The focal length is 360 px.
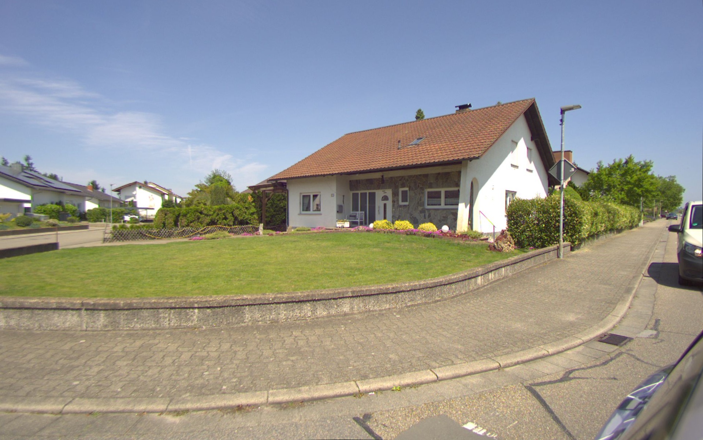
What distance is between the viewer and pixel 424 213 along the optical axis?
19025 mm

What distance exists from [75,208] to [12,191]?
8098 millimetres

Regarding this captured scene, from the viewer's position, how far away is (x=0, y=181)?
41.9m

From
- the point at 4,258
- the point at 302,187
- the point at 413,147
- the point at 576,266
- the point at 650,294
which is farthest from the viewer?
the point at 302,187

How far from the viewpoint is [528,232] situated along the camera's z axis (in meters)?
14.8

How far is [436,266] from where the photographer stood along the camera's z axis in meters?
9.76

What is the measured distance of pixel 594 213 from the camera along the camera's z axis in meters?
15.9

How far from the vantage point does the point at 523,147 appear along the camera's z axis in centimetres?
2141

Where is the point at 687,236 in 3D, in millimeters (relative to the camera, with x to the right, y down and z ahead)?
(7357, 427, 7839)

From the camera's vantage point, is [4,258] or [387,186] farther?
[387,186]

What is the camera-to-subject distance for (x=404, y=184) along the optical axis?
19817mm

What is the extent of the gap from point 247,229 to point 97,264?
54.9 feet

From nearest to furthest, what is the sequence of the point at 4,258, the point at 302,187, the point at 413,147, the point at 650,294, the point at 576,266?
the point at 650,294, the point at 576,266, the point at 4,258, the point at 413,147, the point at 302,187

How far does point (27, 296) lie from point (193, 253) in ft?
19.1

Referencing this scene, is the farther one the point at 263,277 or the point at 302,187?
the point at 302,187

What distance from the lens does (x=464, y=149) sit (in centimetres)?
1610

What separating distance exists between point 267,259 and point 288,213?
548 inches

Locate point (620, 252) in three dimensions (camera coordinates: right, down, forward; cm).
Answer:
(1006, 129, 1339)

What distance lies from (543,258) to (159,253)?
12376 millimetres

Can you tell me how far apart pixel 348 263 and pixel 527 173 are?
16.6 meters

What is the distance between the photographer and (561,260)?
10755 mm

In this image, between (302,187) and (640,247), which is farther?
(302,187)

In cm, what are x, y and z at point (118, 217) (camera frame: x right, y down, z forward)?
(-3344, 27, 5325)
